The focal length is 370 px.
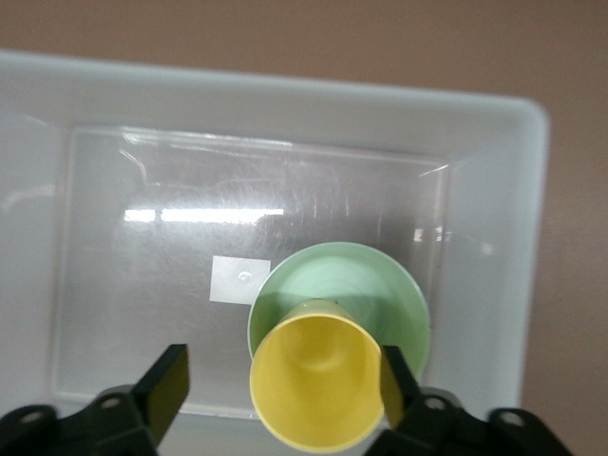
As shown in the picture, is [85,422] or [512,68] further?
[512,68]

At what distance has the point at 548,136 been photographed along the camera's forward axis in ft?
0.941

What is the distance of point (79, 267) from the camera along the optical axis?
286mm

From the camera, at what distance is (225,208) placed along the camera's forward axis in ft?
0.936

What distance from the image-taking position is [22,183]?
0.251m

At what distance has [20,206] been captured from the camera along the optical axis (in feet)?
0.823

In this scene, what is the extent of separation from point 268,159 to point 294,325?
129 millimetres

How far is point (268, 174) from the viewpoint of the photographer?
28.5 cm

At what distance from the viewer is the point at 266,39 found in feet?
0.931

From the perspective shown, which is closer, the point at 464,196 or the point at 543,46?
the point at 464,196

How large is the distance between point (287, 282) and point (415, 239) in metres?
0.105

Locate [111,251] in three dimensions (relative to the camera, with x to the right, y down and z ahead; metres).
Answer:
(-0.152, 0.015, 0.286)

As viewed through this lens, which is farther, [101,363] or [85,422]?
[101,363]

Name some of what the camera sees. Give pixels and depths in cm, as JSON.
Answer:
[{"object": "green bowl", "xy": [380, 285], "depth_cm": 28.4}]

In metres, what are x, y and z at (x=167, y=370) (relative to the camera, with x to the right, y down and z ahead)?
(-0.050, 0.049, 0.131)

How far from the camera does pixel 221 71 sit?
28.4 cm

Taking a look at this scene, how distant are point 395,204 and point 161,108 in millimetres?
181

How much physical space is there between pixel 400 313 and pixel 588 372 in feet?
0.545
